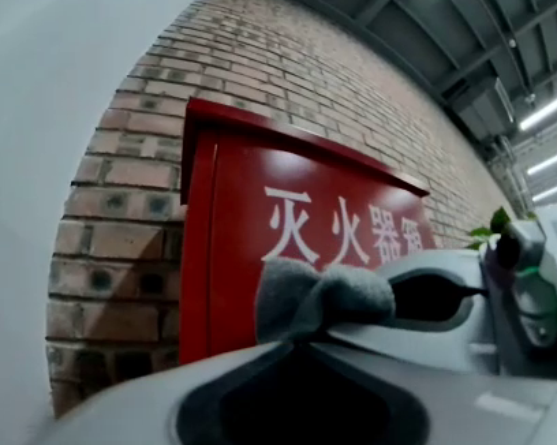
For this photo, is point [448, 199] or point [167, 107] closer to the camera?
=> Point [167, 107].
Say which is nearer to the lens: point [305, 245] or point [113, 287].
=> Point [305, 245].
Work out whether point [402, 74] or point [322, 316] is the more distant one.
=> Point [402, 74].
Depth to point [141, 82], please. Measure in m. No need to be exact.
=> 0.38 metres.
